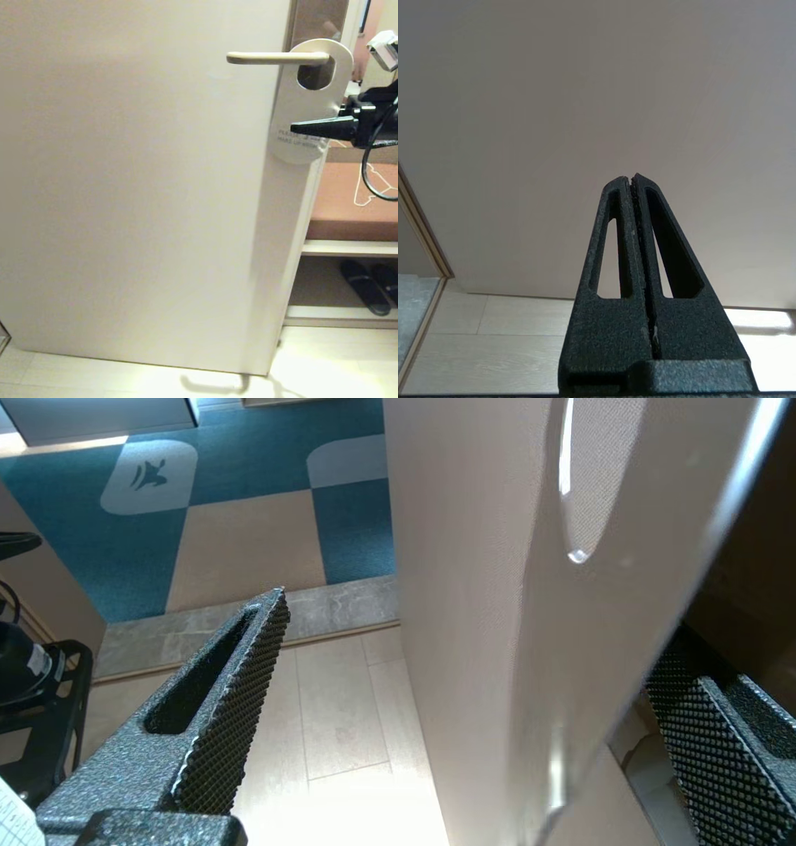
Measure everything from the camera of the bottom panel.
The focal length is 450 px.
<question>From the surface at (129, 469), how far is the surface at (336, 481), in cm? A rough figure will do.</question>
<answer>116 cm</answer>
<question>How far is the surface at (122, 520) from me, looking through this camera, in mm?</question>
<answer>2038 mm</answer>
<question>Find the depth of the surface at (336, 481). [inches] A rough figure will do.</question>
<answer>84 in</answer>
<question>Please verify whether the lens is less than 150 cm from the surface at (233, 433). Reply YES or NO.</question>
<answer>NO</answer>
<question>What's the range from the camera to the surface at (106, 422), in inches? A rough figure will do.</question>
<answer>105 in</answer>
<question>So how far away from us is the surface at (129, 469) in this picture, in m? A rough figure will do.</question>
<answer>2.42 m</answer>
